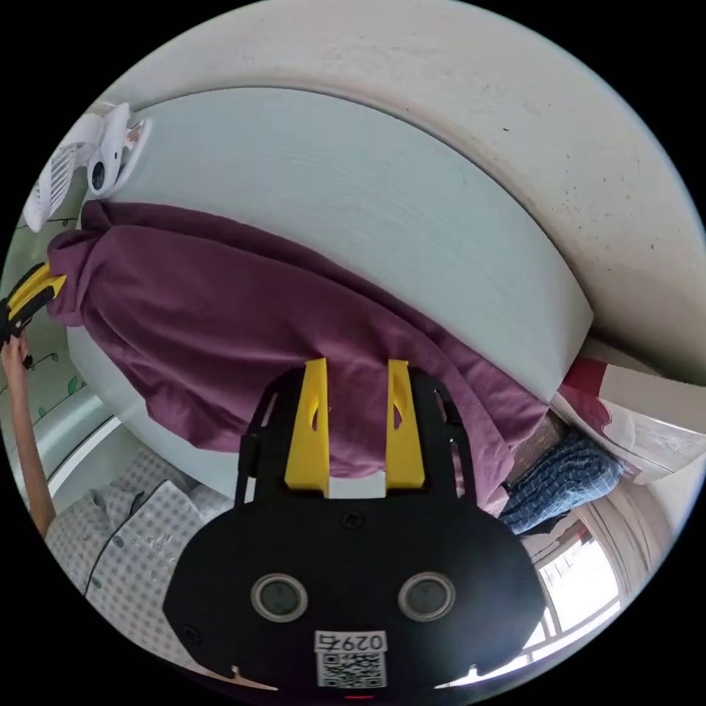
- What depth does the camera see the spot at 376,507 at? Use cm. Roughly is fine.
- about 5 cm
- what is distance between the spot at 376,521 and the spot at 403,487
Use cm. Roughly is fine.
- about 2 cm
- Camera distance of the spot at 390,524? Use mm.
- about 42 mm
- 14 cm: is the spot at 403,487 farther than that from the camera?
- no
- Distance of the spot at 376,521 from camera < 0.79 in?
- no
